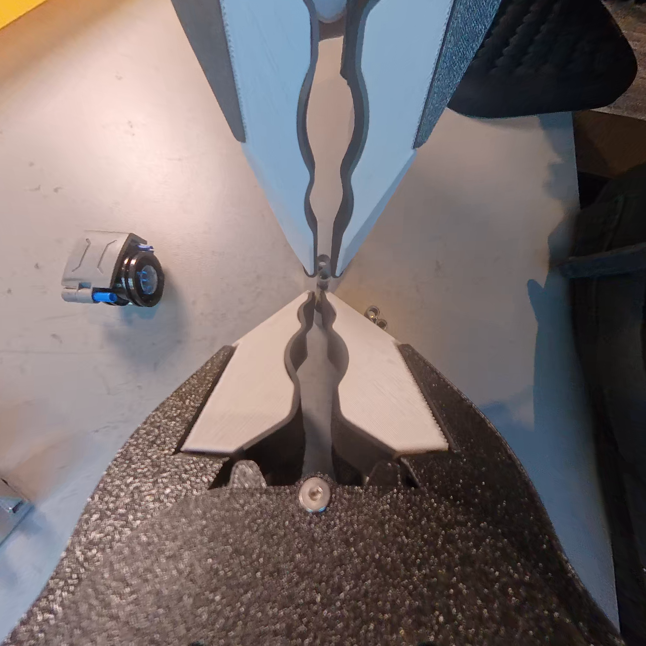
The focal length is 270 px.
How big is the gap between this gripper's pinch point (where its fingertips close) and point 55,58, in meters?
0.277

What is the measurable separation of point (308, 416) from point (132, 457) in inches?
3.95

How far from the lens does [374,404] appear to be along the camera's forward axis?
75mm

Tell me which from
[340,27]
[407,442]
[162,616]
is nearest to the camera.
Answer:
[162,616]

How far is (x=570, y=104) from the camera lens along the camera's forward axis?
222 millimetres

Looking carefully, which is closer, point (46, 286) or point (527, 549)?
point (527, 549)

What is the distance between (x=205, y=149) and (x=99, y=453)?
0.201 metres

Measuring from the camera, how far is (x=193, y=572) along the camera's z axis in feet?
0.139

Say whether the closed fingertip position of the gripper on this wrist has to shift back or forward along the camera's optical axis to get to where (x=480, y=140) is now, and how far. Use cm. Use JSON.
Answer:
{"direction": "forward", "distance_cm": 6.0}

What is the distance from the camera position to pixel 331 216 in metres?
0.187

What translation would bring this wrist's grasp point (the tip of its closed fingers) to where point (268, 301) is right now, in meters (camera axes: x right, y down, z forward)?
(-0.034, 0.001, 0.016)

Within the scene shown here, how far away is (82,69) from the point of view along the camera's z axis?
7.99 inches

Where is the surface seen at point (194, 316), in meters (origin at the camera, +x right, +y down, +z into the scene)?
(-0.077, -0.004, 0.163)

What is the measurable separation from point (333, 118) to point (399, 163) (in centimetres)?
14.6

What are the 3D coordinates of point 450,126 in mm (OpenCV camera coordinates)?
(101, -156, 215)

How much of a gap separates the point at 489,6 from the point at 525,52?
0.211 meters

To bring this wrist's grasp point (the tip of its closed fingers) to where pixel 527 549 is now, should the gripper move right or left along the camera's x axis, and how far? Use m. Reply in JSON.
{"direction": "right", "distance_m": 0.036}

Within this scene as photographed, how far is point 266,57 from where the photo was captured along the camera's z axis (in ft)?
0.265

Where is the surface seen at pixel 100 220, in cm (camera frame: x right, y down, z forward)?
(-14.3, -6.6, 17.4)

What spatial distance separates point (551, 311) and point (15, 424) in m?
0.320

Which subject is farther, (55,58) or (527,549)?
(55,58)

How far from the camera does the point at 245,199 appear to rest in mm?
186

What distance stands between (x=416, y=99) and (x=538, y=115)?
0.729 ft

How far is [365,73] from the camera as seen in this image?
0.278ft

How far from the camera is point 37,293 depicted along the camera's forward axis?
0.159m

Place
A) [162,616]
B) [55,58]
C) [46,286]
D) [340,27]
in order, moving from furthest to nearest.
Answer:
1. [55,58]
2. [46,286]
3. [340,27]
4. [162,616]
